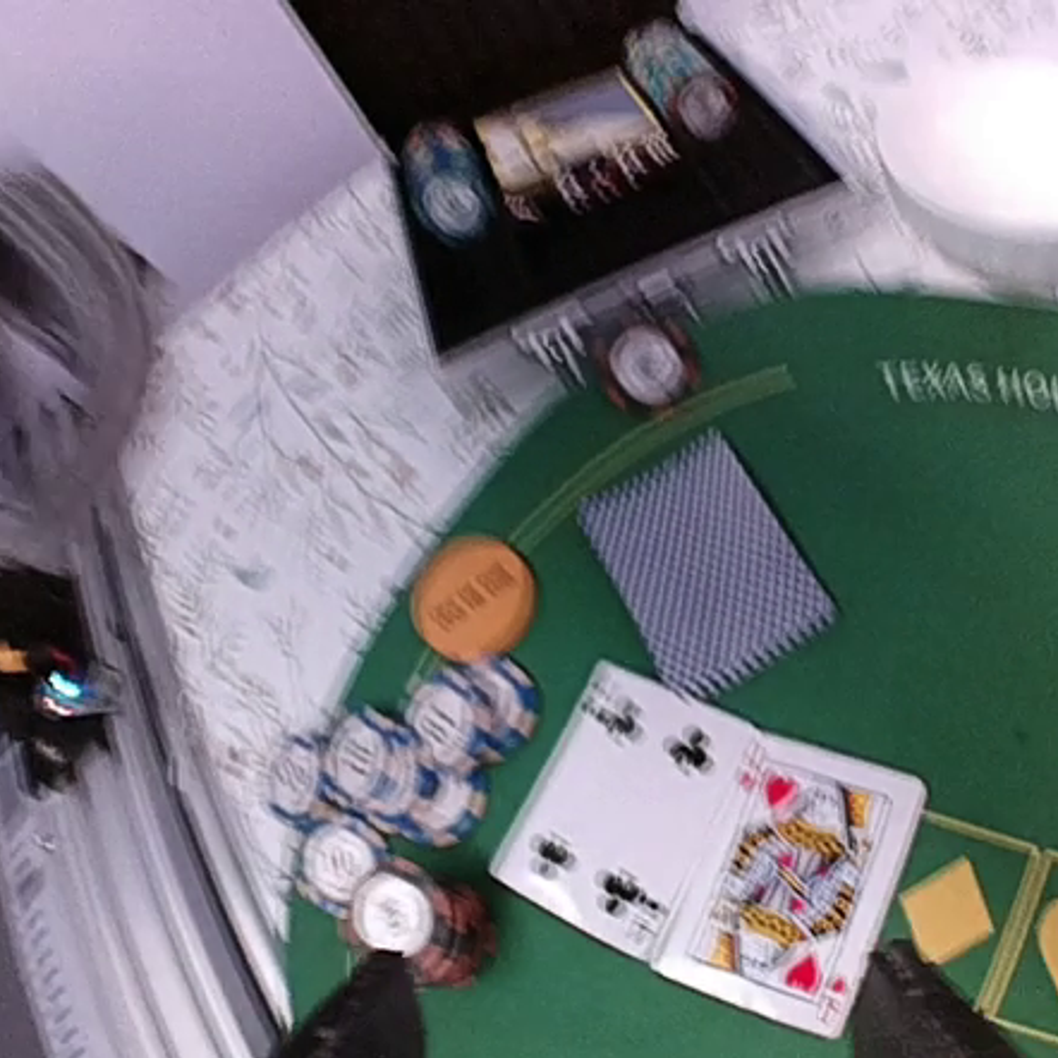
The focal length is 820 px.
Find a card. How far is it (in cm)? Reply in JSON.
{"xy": [606, 838], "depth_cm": 25.9}
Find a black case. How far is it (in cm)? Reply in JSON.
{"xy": [415, 61], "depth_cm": 39.2}
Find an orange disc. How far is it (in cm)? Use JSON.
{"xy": [472, 592], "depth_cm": 31.3}
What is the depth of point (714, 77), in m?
0.368
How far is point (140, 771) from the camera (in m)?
0.332
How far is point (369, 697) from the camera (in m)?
0.309
